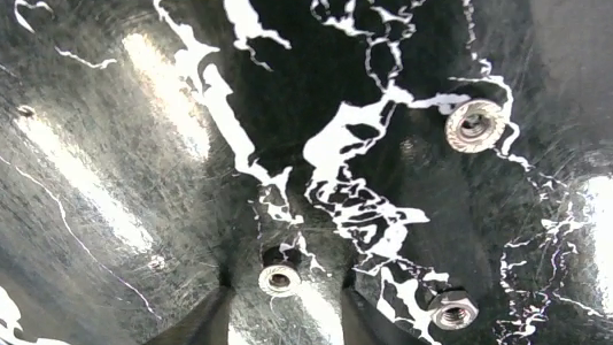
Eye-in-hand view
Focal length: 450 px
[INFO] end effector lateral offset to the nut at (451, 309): Right by 0.056 metres
